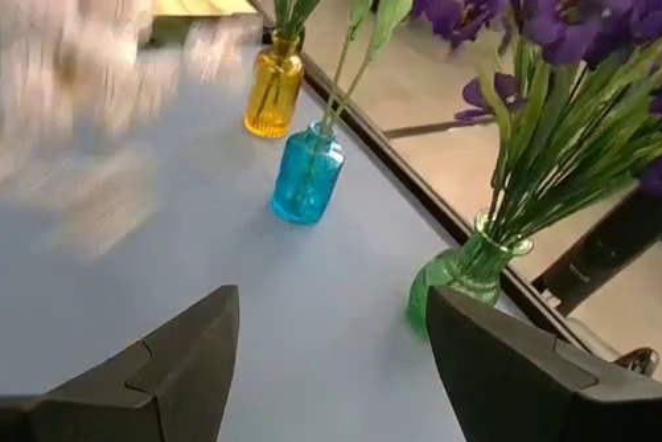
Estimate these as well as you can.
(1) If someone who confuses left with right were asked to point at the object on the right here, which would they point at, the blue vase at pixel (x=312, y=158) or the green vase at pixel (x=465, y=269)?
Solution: the blue vase
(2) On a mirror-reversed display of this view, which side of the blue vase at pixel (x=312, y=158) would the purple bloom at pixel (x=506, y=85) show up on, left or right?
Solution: left
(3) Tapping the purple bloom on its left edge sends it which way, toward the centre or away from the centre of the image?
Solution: away from the centre
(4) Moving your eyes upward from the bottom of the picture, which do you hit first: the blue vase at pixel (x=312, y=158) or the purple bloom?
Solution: the blue vase
